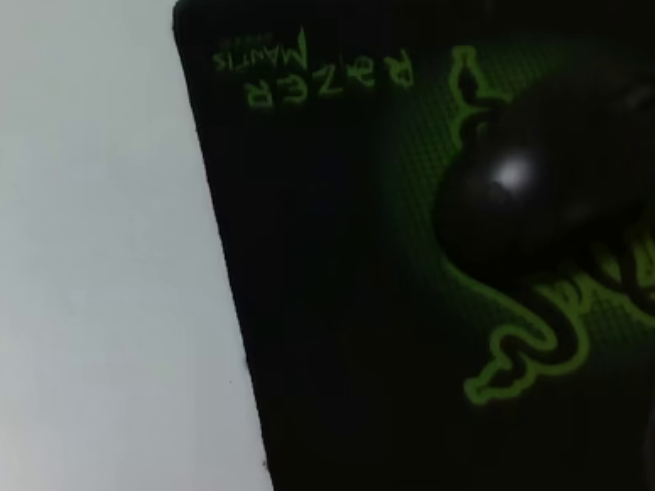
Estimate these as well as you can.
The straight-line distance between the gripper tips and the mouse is 27.8 cm.
